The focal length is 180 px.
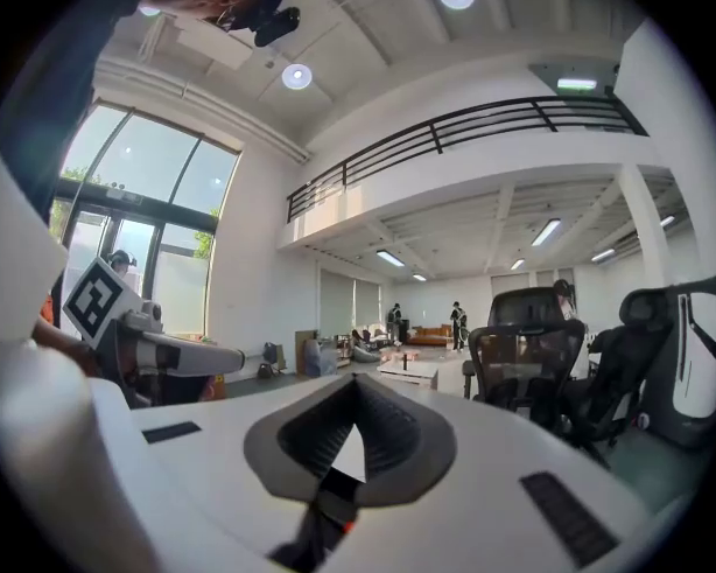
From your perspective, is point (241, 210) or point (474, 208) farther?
point (241, 210)

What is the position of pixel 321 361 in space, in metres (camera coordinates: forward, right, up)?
(3.539, -0.785, -1.598)

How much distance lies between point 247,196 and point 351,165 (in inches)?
82.79

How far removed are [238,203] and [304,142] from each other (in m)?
2.219

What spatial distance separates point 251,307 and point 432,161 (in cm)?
356.9

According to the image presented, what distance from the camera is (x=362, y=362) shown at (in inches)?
189.67

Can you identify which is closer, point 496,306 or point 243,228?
point 496,306

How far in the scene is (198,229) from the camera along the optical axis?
2.327m

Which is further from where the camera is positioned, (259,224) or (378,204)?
(259,224)

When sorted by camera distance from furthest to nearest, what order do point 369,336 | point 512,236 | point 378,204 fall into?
point 369,336 → point 512,236 → point 378,204

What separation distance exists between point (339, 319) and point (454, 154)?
456.6 centimetres

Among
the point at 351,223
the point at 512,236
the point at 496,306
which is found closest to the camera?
the point at 496,306

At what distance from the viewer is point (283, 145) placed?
3256mm

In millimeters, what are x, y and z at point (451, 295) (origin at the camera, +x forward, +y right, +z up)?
(5840, 3363, -335)

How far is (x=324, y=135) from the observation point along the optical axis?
125.16 inches

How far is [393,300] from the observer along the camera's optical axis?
22.315 feet

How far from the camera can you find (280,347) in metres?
3.220

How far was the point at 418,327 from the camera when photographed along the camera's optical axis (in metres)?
6.405

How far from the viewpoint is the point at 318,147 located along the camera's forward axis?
11.466 ft

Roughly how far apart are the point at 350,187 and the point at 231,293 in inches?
106.83

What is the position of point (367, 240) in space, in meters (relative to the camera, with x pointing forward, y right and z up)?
(3.692, 0.213, 0.980)

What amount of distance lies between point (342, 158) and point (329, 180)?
0.582 meters

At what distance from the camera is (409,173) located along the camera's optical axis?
184.5 cm
